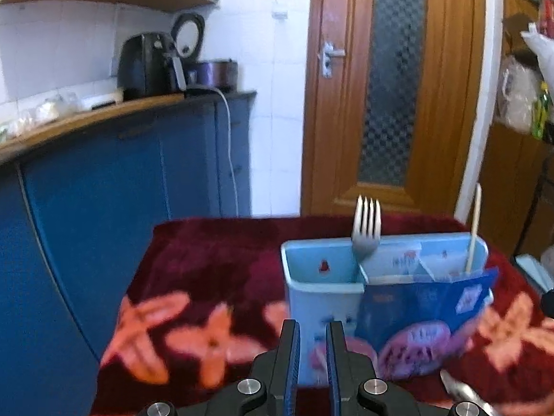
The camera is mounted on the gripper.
If a box is put right beside the light-blue caddy on its right-hand side in the picture, is it horizontally closer to the blue printed packet at (x=422, y=322) than the light-blue caddy is?
[A] no
[B] yes
=> B
If I poke the left side of the blue printed packet at (x=422, y=322), as seen in the image, does it move closer to the light-blue caddy?
[A] yes
[B] no
=> B
